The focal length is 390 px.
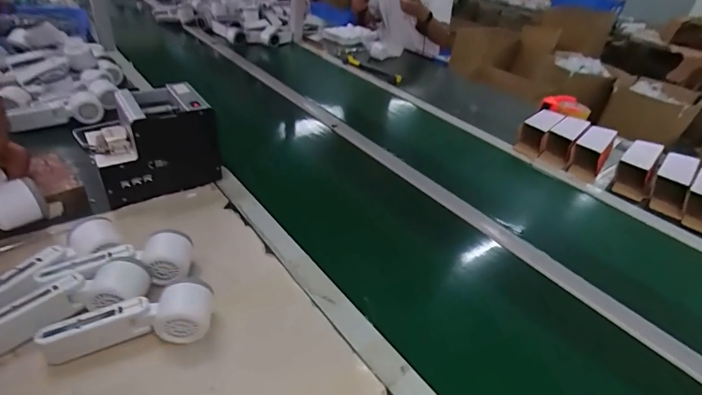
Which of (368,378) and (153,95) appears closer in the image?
(368,378)

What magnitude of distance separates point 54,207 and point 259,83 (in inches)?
30.33

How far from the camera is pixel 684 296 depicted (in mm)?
732

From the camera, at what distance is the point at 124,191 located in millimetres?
592

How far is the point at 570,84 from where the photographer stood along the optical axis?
6.548 ft

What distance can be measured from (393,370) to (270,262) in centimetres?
22.3

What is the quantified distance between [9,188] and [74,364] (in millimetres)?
246

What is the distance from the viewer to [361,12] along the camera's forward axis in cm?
160.0

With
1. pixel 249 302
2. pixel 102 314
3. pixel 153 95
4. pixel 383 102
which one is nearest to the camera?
pixel 102 314

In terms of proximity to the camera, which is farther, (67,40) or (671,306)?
(67,40)

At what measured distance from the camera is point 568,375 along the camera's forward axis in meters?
0.544

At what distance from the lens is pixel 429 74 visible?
1.458 m

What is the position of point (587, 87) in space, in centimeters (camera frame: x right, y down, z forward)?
(119.8, -55.7, 197.8)

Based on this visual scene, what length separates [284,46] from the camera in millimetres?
1306

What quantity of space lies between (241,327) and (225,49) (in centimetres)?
102.6

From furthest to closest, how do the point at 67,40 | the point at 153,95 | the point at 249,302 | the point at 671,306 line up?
the point at 67,40
the point at 671,306
the point at 153,95
the point at 249,302

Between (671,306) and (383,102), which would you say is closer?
(671,306)

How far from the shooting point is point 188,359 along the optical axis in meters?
0.436

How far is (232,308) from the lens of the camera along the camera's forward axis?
1.641ft

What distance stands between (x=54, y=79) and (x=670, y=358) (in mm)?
1125

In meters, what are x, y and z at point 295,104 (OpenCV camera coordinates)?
(-0.166, -0.279, 1.174)

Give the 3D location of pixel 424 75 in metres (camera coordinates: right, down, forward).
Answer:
(0.274, -0.455, 1.452)

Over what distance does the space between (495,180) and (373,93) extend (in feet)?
2.267
